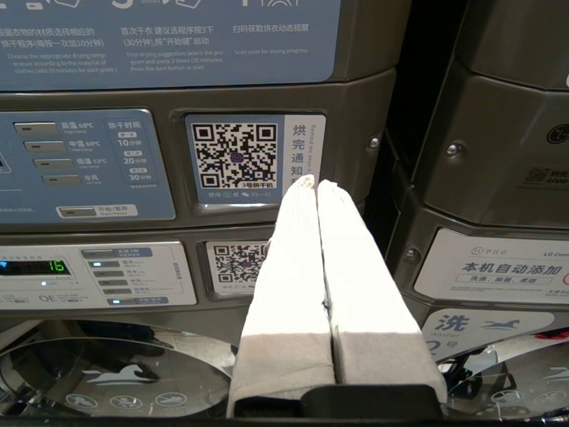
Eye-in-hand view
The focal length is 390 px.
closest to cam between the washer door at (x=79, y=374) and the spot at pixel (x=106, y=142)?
The spot at pixel (x=106, y=142) is nearer.
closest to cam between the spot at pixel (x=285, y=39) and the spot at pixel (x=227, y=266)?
The spot at pixel (x=285, y=39) is nearer.
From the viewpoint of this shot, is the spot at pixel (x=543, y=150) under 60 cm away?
yes
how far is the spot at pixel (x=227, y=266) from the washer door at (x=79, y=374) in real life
I'd say 38.4 cm.
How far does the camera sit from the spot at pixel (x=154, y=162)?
Looks like 28.6 cm.
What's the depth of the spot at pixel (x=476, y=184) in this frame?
32.8 cm from the camera.
